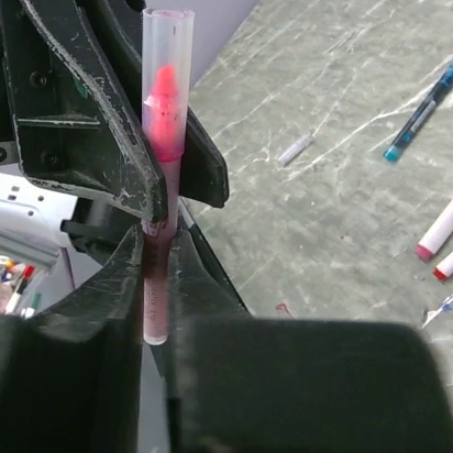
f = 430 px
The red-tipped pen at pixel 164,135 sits 11.7 cm from the camera.
